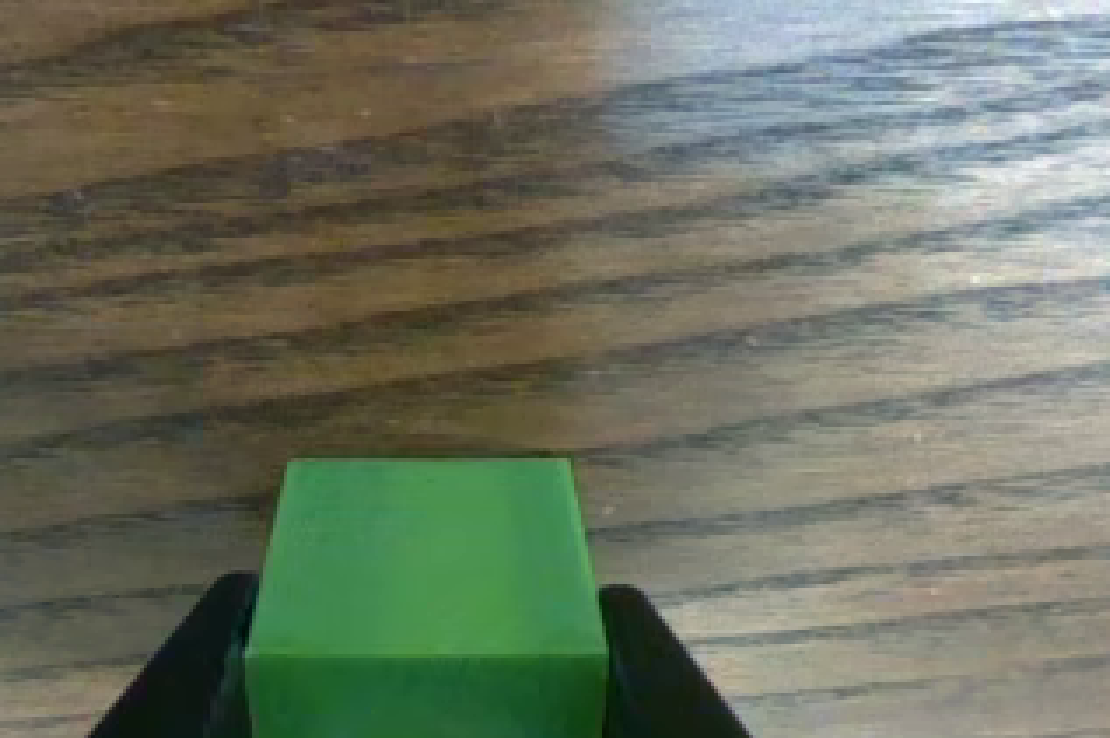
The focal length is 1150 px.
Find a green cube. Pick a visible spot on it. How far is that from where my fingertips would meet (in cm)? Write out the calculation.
Where the fingertips would meet: pixel (425, 643), depth ≈ 9.9 cm
Green cube: pixel (421, 634), depth ≈ 8.3 cm
Ahead = object depth - fingertip depth = 8.3 - 9.9 = -1.6 cm
Right of the fingertips ≈ 0.0 cm
Down from the fingertips ≈ -0.6 cm
Straight-line distance = √(ahead² + right² + down²) = √((-1.6)² + 0.0² + (-0.6)²) = 1.7 cm
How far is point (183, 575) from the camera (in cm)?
10.9
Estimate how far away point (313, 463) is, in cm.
10.4
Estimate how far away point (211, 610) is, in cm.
9.1
